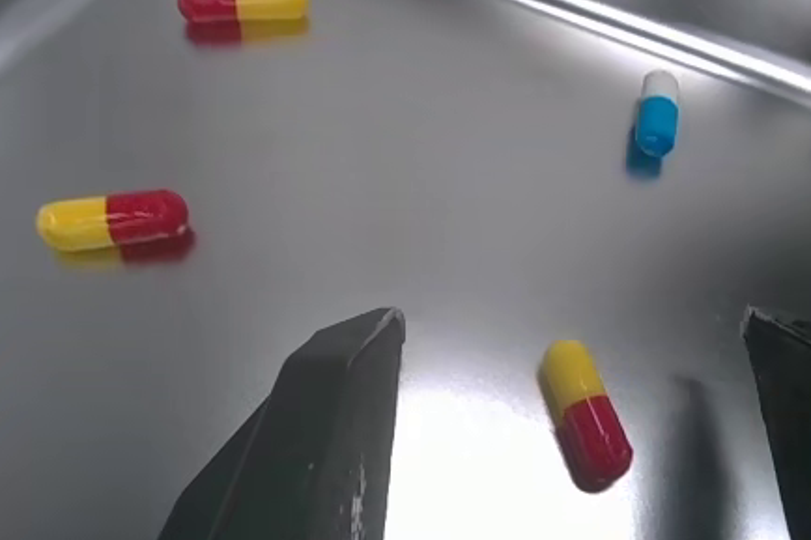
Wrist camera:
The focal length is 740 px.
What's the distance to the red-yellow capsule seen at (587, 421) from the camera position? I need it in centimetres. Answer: Somewhere near 10.1 cm.
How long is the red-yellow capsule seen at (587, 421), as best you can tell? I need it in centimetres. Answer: It measures roughly 2.1 cm.
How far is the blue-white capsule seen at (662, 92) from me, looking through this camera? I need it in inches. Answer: Somewhere near 5.5 in.
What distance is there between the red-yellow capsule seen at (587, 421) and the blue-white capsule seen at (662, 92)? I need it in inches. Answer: ~2.7 in
